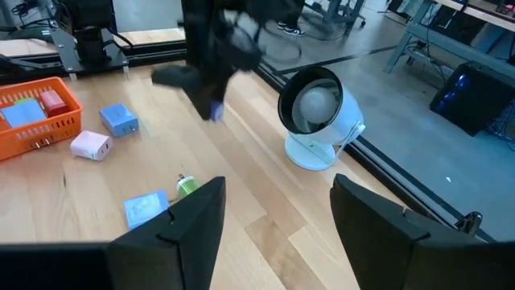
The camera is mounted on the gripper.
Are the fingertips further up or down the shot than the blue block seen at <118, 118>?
down

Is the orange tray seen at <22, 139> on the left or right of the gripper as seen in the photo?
left

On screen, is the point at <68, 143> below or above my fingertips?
above

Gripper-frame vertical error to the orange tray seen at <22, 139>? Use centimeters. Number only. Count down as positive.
7.4

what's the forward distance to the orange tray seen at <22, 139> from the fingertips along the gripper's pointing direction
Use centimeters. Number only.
26.3

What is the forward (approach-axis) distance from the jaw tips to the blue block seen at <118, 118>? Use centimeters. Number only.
35.3

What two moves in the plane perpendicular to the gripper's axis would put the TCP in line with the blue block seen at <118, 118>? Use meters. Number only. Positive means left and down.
(0.256, 0.066)

